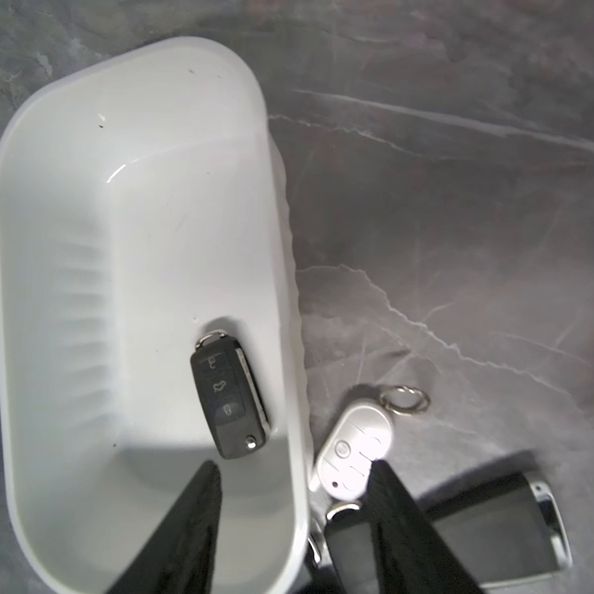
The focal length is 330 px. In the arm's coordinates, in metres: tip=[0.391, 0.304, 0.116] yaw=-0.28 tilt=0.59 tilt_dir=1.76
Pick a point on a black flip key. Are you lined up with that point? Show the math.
Black flip key: pixel (227, 392)
Going straight down, the gripper lands at: (334, 393)
Gap right in the image ≈ -0.058 m
Gap up in the image ≈ 0.001 m
Image right, in the arm's axes = (cos(yaw), sin(yaw)) = (cos(-0.28), sin(-0.28)) = (0.961, -0.276)
Image up, in the arm's axes = (-sin(yaw), cos(yaw)) = (0.276, 0.961)
Move = gap right · image right + gap up · image up = -0.058 · (0.961, -0.276) + 0.001 · (0.276, 0.961) = (-0.055, 0.017) m
Target = tip + move = (0.391, 0.304) + (-0.055, 0.017) = (0.336, 0.321) m
Length of the move = √((-0.055)² + 0.017²) = 0.058 m
Lined up (within 0.02 m)? 0.058 ≥ 0.02, so no
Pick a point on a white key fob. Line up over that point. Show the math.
White key fob: pixel (360, 440)
Going straight down, the gripper lands at: (334, 393)
Gap right in the image ≈ 0.015 m
Gap up in the image ≈ -0.020 m
Image right, in the arm's axes = (cos(yaw), sin(yaw)) = (cos(-0.28), sin(-0.28)) = (0.961, -0.276)
Image up, in the arm's axes = (-sin(yaw), cos(yaw)) = (0.276, 0.961)
Move = gap right · image right + gap up · image up = 0.015 · (0.961, -0.276) + (-0.020) · (0.276, 0.961) = (0.009, -0.023) m
Target = tip + move = (0.391, 0.304) + (0.009, -0.023) = (0.400, 0.281) m
Length of the move = √(0.009² + (-0.023)²) = 0.025 m
Lined up before the move (within 0.02 m)? 0.025 ≥ 0.02, so no
